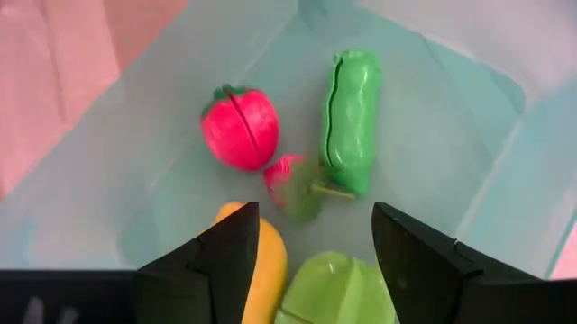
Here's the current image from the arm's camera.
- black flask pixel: black flask not visible
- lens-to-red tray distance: no red tray in view
- pixel of the green pod: (351,118)
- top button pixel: top button not visible
- deeper object, point (450,288) vs point (202,125): point (202,125)
- camera-to-point (108,222) distance: 17.9cm
